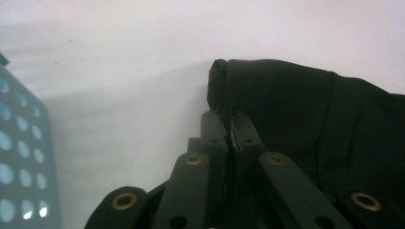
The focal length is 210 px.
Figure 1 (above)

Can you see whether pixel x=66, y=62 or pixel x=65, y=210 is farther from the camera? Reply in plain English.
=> Pixel x=66, y=62, by depth.
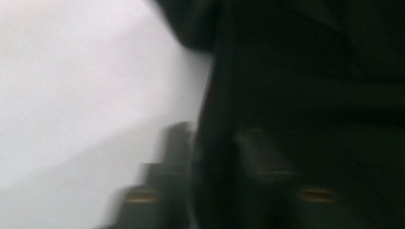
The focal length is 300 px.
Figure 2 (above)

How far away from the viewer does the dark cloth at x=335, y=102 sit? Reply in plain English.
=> It's about 6.4 inches away.
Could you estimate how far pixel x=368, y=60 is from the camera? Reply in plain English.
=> Roughly 7.1 inches from the viewpoint.
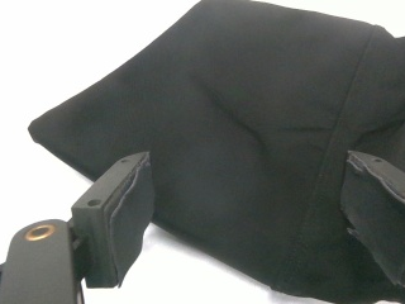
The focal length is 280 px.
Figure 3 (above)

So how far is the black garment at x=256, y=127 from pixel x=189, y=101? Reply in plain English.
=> Close to 1.8 inches.
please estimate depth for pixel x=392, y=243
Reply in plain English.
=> 2.7 inches, roughly.
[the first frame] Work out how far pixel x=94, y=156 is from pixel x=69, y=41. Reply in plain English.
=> They're about 4.1 inches apart.
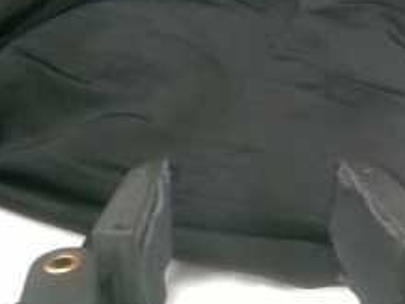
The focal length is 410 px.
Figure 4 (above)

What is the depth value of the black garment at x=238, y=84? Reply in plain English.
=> Roughly 6.6 inches.
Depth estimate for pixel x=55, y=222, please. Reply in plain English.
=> The depth is 4.4 inches.
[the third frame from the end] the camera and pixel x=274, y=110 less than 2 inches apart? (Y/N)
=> N
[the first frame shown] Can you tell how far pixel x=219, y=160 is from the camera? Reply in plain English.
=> 3.1 inches.
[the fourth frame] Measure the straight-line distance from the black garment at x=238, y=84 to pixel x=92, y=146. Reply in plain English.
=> Close to 2.6 inches.
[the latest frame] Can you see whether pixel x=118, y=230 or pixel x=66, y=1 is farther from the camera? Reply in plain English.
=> Probably pixel x=66, y=1.
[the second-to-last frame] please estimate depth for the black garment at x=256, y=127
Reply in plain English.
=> It's roughly 6.9 inches from the lens.
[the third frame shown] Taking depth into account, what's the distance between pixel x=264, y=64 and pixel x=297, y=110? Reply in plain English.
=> Looks like 1.7 inches.
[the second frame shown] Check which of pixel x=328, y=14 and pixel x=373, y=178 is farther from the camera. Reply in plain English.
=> Pixel x=328, y=14 is the farther one.
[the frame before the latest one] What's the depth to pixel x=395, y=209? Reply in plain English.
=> The depth is 2.7 inches.
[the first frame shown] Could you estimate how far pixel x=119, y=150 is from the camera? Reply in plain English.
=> Depth: 6.0 inches.
